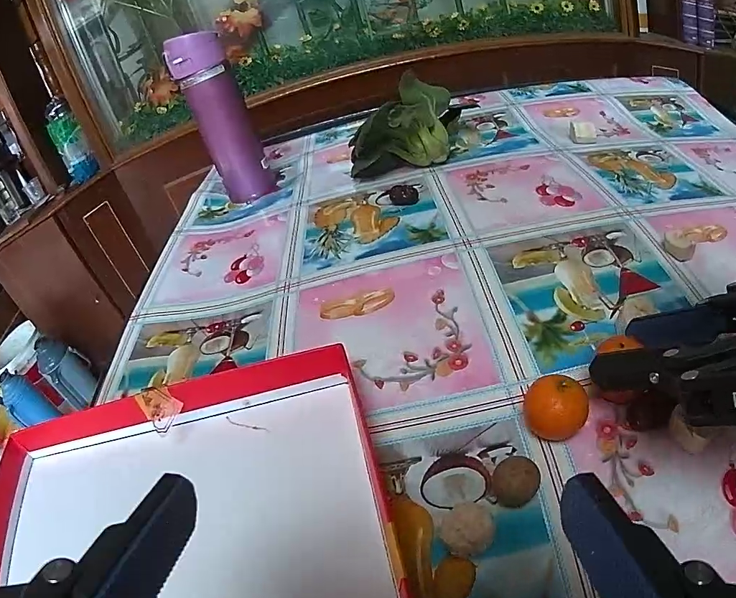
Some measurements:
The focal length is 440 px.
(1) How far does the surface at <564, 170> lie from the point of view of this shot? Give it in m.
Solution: Approximately 0.400 m.
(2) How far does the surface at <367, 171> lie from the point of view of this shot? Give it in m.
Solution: Approximately 0.467 m.
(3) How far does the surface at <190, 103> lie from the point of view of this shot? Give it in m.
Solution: Approximately 0.442 m.
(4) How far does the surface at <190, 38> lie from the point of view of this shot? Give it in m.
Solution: Approximately 0.394 m.
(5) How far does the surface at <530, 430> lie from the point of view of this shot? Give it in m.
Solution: Approximately 0.205 m.
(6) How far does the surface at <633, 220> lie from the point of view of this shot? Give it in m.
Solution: Approximately 0.315 m.
